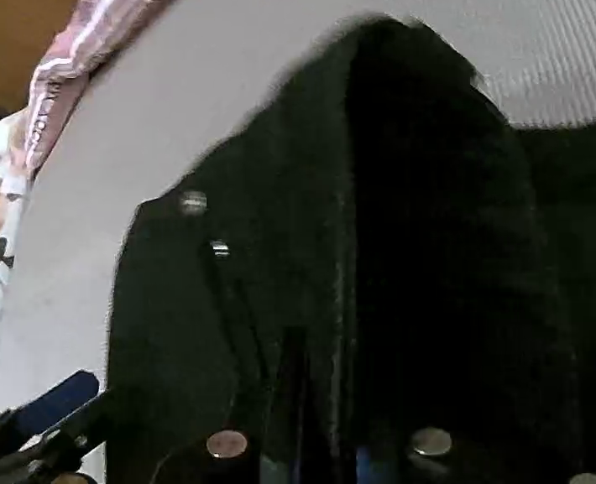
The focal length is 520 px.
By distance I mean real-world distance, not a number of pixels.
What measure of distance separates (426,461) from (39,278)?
58.7 cm

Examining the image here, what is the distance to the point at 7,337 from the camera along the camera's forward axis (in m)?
0.62

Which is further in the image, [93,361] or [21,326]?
[21,326]

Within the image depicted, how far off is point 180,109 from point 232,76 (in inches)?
2.72

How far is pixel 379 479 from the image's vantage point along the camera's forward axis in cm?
8.1

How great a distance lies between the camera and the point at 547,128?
0.16 m

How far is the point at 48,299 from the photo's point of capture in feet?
1.70

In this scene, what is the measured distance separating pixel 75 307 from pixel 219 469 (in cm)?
41.0

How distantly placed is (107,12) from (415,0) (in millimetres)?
407

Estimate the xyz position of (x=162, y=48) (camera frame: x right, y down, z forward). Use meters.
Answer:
(-0.137, -0.191, 0.478)

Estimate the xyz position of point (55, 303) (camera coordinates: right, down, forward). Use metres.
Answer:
(-0.251, 0.066, 0.495)

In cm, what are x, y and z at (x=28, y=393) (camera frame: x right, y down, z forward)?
(-29.6, 16.9, 49.6)

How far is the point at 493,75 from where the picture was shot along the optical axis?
0.611 ft

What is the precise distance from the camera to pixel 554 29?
6.67 inches

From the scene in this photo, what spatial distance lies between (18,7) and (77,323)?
66.3 centimetres

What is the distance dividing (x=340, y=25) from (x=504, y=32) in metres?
0.11

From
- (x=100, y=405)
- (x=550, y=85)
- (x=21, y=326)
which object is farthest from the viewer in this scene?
(x=21, y=326)

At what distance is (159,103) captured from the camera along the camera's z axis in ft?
1.42

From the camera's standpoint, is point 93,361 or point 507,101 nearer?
point 507,101

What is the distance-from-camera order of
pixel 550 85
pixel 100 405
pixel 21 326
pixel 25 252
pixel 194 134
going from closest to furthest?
pixel 550 85
pixel 100 405
pixel 194 134
pixel 21 326
pixel 25 252

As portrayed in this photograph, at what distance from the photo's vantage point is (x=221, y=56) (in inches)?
14.60

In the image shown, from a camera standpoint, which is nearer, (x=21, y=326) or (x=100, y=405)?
(x=100, y=405)

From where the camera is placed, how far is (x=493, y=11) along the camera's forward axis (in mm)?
195
